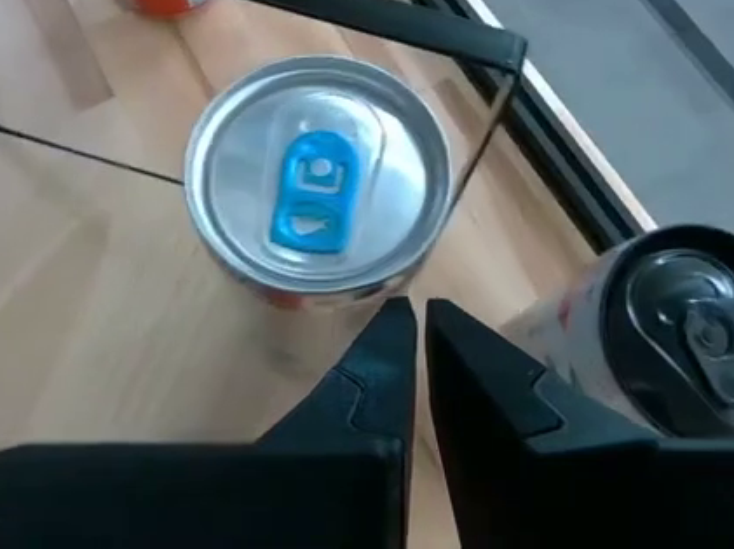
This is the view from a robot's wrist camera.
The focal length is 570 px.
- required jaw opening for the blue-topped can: 5 cm
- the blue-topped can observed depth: 11 cm
